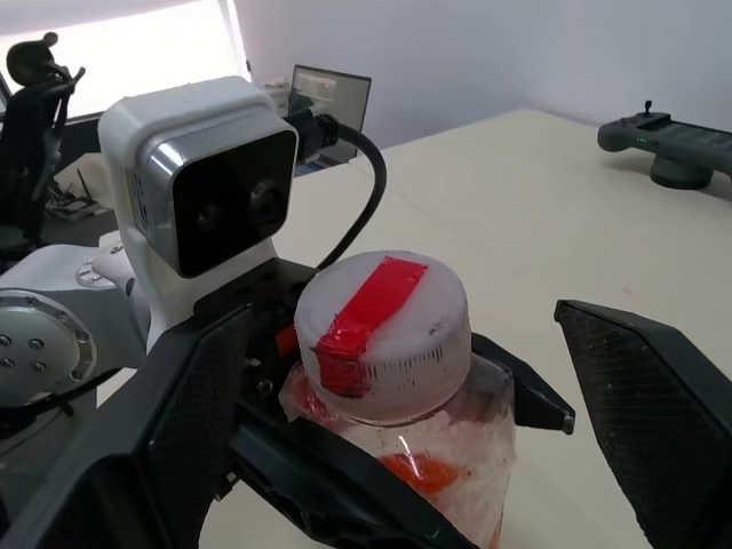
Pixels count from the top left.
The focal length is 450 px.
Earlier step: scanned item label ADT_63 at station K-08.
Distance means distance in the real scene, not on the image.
Operator: Distance between point (388, 462) and point (635, 143) please
Robot: 575 mm.
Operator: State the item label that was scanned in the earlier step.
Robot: ADT_63
Operator: Give the depth of point (216, 104) relative to the camera.
Robot: 114 mm.
Operator: What depth would a depth sensor at the camera report for point (635, 143)?
Robot: 532 mm.
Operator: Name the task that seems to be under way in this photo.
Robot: Gripping a capped bottle
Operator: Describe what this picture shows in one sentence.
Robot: Black robot gripper fingers hold a clear bottle with a whitish cap marked by a red strip, above a pale tabletop with a white robot arm and camera at the left.
Operator: Is the cap at (384, 323) nearer to the camera than point (146, 392), or the other way round?
Robot: Point (146, 392).
